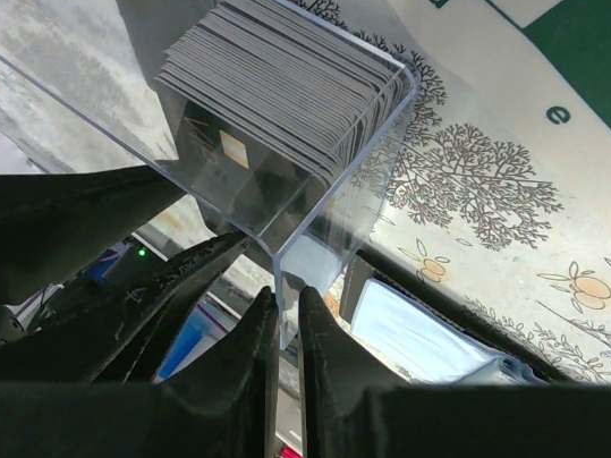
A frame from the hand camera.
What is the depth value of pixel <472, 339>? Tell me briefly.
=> Around 21.0 centimeters.
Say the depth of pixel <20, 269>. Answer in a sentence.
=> I'd estimate 14.0 centimeters.
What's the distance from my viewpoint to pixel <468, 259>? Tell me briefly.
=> Looks like 17.7 centimeters.
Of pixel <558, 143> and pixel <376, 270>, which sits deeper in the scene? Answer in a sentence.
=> Pixel <376, 270> is further away.
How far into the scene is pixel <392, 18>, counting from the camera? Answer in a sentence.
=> That's 11.7 centimeters.
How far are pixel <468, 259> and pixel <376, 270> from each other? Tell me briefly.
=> Around 5.2 centimeters.
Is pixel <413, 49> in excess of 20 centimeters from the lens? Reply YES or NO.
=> NO
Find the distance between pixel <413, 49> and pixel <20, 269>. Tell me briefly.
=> About 12.4 centimeters, straight-line.
